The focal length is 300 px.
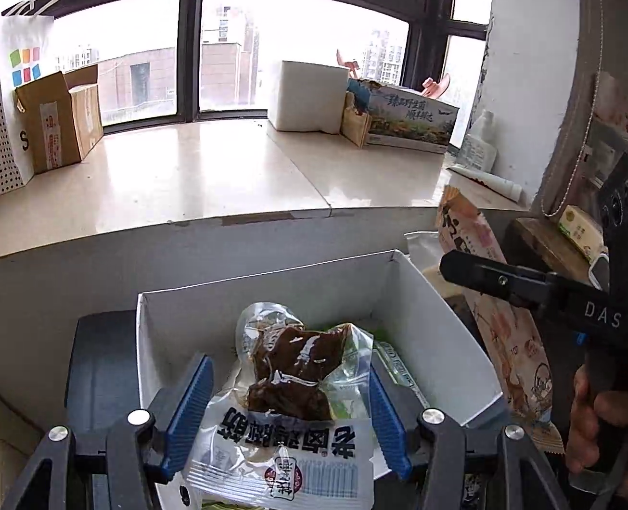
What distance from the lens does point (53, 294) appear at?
0.284m

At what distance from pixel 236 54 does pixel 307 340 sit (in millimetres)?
845

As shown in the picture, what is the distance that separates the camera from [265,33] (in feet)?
2.165

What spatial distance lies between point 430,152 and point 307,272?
653 mm

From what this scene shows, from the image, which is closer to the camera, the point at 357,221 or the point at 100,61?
the point at 357,221

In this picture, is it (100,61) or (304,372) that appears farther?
(100,61)

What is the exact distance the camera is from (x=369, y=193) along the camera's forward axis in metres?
0.445

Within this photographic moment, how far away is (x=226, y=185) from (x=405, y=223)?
27.6cm

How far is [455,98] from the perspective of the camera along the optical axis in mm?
762

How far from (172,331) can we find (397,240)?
0.353 metres

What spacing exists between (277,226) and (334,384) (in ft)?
0.919

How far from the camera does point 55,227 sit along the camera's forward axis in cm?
27.7

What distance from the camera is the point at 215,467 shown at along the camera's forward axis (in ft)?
0.257

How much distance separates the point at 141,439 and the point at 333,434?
72mm

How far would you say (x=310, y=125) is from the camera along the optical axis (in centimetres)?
67.8

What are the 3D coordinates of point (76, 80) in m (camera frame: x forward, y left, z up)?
(0.475, 0.589, 0.478)

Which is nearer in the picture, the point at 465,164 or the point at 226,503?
the point at 226,503

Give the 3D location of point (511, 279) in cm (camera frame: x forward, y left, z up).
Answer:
(12.5, -10.0, -1.0)

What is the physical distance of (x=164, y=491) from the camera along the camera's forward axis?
12.0 cm

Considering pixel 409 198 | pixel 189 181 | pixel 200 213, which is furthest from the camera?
pixel 409 198

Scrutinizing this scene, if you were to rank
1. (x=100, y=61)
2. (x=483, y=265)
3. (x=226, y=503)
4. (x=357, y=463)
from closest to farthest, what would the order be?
(x=357, y=463) < (x=483, y=265) < (x=226, y=503) < (x=100, y=61)

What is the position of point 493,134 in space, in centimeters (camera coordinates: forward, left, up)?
(63.3, -48.0, 32.5)

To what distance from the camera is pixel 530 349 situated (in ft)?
0.424
